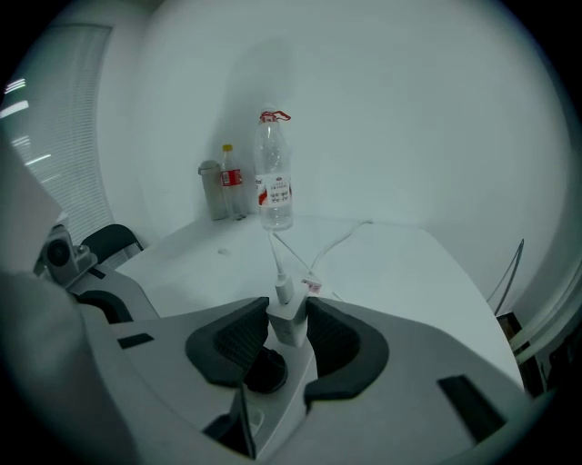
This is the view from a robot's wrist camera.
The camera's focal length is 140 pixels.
**At what distance from the camera does the point at (x=257, y=157) appear?**
304mm

**Under 800mm from the camera, the point at (x=392, y=210)?**
yes

**Where along the depth axis is the point at (x=332, y=143), counting from the camera?**
338mm

**The point at (x=405, y=191) is it farther from camera than the point at (x=409, y=270)?**
yes

**quick q: the point at (x=226, y=175) under 200mm from the cam?**
no

**Report the depth value at the point at (x=193, y=263).**
273mm

